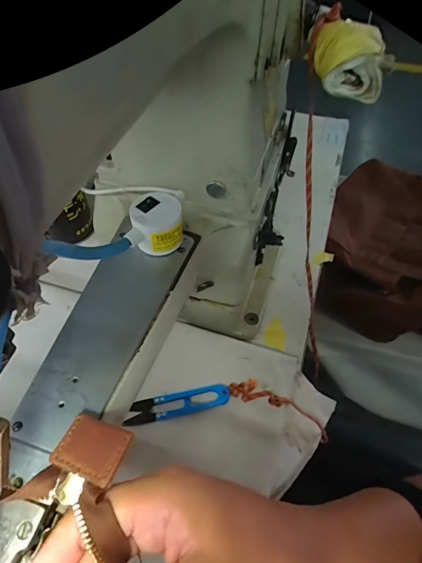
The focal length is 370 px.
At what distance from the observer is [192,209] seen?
29.8 centimetres

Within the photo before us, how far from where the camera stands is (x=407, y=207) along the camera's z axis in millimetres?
726

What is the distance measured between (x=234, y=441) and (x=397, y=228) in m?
0.510

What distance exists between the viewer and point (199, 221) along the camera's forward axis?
29.8 centimetres

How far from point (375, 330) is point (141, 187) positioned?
1.579 ft

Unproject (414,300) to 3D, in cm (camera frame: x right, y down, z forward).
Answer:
(30.5, 2.9, 55.5)

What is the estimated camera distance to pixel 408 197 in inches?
28.70

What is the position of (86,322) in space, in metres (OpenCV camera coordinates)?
(-0.081, 0.026, 0.241)

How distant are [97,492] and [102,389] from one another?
0.186ft

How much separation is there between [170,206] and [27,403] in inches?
6.01

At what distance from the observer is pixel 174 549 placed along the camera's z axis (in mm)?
171

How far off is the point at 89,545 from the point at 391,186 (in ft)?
2.499

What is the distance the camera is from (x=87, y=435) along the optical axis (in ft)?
0.628

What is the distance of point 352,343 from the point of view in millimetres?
645

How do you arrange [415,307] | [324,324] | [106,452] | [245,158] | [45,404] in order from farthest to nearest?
1. [324,324]
2. [415,307]
3. [245,158]
4. [45,404]
5. [106,452]

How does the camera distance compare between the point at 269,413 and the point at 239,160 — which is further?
the point at 269,413

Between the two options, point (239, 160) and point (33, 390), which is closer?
point (33, 390)

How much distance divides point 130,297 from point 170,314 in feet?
0.105

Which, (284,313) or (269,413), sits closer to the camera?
(269,413)

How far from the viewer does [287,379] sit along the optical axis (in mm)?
369

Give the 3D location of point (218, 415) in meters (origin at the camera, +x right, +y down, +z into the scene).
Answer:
(0.007, 0.123, 0.339)

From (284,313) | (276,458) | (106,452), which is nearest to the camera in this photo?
(106,452)

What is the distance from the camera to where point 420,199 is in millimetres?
712
